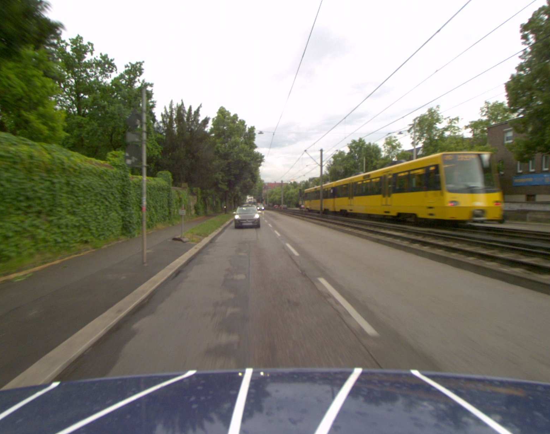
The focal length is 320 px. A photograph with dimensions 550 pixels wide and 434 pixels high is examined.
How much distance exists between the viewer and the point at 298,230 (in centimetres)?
1912

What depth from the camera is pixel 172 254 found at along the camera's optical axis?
1017 centimetres

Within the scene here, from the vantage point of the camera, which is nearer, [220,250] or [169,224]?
[220,250]

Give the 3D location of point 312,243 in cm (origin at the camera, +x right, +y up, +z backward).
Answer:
(144, -105, -1327)

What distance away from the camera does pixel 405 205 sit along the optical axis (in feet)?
59.8

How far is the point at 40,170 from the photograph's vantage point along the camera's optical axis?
7361 mm

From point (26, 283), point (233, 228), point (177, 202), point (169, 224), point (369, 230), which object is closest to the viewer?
point (26, 283)

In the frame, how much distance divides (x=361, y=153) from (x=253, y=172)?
42056 millimetres

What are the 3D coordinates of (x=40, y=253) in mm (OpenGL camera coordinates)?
(-5738, -894, -7411)

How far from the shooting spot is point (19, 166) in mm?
6649

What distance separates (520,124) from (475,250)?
72.2 ft

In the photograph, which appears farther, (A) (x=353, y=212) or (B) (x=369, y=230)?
(A) (x=353, y=212)

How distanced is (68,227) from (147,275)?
10.9 ft

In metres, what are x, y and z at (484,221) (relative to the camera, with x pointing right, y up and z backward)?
(8.08, -0.17, -13.36)

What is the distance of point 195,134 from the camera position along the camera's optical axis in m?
29.2

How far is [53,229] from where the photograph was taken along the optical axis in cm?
810

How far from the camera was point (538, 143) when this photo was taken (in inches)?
997

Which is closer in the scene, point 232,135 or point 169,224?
point 169,224

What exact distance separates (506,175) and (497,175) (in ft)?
1.53

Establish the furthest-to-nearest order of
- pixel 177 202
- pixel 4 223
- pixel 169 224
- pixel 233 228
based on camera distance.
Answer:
pixel 177 202 > pixel 233 228 > pixel 169 224 > pixel 4 223

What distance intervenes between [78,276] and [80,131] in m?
23.6

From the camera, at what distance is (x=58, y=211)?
8203mm

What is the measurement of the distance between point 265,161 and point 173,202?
66.0ft
